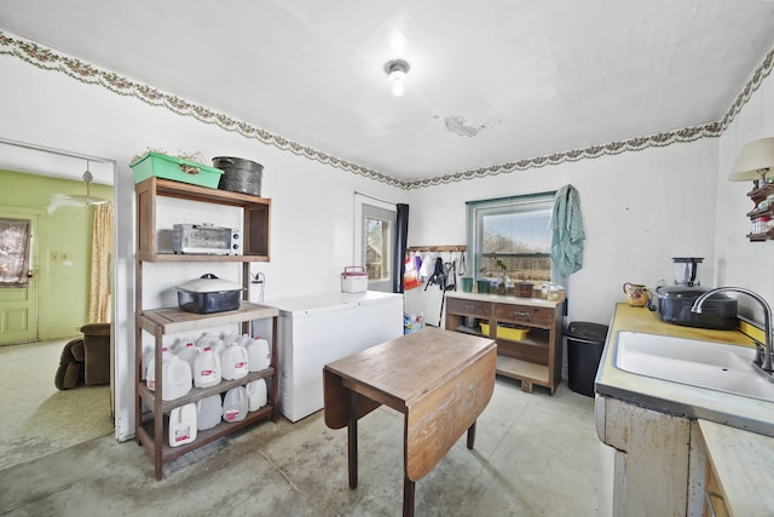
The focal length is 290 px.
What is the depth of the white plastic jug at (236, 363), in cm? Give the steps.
Opposite edges: (234, 342), (234, 380)
True size ≈ 25.3 cm
Size in the image = 380 - 342 = 38 px
Distance = focal length · true size / size in the image = 290 · 25.3 / 38 = 193.1 cm
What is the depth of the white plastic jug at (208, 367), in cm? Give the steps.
Opposite edges: (206, 346), (206, 387)
True size ≈ 26.4 cm
Size in the image = 387 - 346 = 41 px
Distance = focal length · true size / size in the image = 290 · 26.4 / 41 = 186.7 cm
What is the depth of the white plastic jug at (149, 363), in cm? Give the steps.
Opposite edges: (149, 348), (149, 384)
True size ≈ 24.4 cm
Size in the image = 384 - 348 = 36 px
Distance = focal length · true size / size in the image = 290 · 24.4 / 36 = 196.6 cm
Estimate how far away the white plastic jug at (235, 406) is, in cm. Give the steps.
Opposite edges: (236, 386), (236, 421)
True size ≈ 24.3 cm
Size in the image = 421 - 386 = 35 px
Distance = focal length · true size / size in the image = 290 · 24.3 / 35 = 201.3 cm
